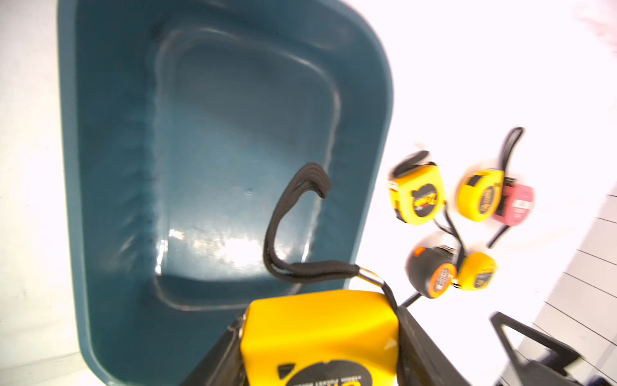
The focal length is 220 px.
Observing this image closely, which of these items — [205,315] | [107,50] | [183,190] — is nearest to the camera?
[107,50]

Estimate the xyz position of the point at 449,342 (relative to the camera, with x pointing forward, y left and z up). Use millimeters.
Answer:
(396, -241, -255)

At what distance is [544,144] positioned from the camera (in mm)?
319

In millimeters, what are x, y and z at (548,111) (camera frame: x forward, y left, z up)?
(301, -322, 107)

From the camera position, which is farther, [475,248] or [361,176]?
[475,248]

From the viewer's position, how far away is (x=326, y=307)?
81mm

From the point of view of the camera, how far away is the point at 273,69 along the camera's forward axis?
16.9 centimetres

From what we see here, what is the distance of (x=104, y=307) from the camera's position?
127mm

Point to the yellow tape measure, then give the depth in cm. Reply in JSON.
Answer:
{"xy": [320, 327], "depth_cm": 7.4}

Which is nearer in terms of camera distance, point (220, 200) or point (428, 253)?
point (220, 200)

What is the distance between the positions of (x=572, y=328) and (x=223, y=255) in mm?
786

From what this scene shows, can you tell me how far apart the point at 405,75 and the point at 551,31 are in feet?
0.709

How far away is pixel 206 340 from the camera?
184mm

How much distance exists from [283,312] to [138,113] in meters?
0.147

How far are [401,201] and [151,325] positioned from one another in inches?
9.45

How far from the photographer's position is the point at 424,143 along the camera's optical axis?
24.2 cm

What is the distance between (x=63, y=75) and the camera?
8.7 centimetres

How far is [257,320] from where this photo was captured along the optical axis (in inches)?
3.04
